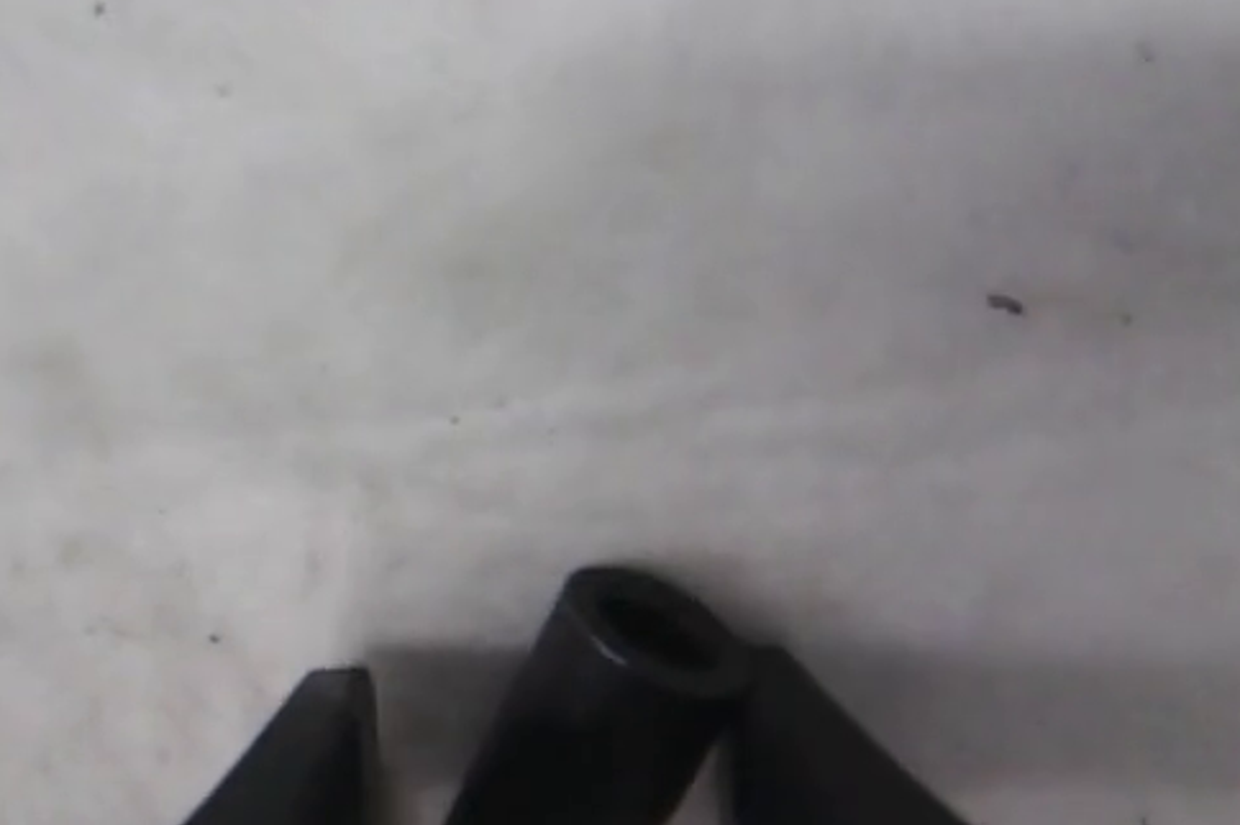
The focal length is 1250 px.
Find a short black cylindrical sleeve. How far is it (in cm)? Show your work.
Position in the image: (582, 775)
Edge pixels: (490, 729), (664, 823)
Span in pixels = sqrt((664 - 490)**2 + (823 - 729)**2) = 198 px
Physical span ~ 1.8 cm
Distance from the camera = focal length * physical span / span in pixels = 1250 * 1.8 / 198 = 11.4 cm
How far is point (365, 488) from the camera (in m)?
0.12
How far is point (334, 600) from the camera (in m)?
0.13
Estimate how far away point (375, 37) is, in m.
0.11
